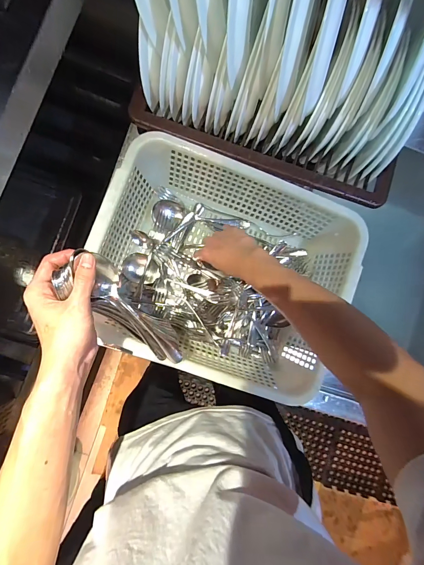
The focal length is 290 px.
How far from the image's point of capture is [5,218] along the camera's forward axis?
658 millimetres

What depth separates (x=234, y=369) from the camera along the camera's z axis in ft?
1.662

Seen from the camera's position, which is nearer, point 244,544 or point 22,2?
point 244,544

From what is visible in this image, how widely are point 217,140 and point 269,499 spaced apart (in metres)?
0.531

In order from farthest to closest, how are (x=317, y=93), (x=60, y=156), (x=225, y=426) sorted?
(x=60, y=156) → (x=225, y=426) → (x=317, y=93)

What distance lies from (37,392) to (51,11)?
0.399 meters

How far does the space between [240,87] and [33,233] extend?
0.534 m

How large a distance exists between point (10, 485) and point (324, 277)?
1.753ft

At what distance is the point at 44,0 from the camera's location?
0.298 meters

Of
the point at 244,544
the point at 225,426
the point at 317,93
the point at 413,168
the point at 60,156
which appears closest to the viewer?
the point at 244,544

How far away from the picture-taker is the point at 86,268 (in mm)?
308

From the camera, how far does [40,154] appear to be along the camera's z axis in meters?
0.674

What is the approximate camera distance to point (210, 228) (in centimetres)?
58.7

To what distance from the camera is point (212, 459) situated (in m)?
0.385

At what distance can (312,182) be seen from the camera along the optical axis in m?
0.503

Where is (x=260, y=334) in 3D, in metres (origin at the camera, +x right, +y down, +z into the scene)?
(0.095, 0.102, 0.566)

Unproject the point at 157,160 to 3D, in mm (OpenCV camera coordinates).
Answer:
(-96, -216, 509)

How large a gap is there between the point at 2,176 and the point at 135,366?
1.146m

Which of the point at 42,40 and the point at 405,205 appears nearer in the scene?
the point at 42,40

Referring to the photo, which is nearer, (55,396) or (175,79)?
(55,396)

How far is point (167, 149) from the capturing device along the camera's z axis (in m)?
0.488

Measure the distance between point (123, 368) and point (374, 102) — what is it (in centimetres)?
129.1

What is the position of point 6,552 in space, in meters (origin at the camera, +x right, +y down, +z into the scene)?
(-0.180, 0.237, 0.252)
